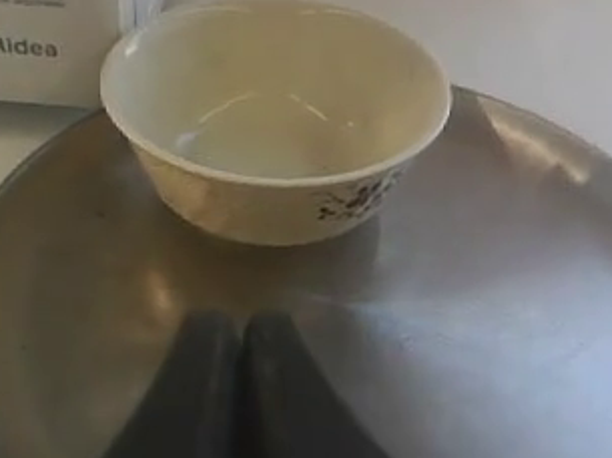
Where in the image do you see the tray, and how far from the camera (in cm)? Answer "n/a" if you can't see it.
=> (548, 350), 32.8 centimetres
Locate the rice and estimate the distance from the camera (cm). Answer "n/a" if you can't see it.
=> n/a
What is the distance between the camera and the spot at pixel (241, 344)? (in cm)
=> 10.9
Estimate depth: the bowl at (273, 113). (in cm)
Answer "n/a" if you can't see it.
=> 40.3
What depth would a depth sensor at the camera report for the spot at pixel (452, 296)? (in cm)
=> 34.5
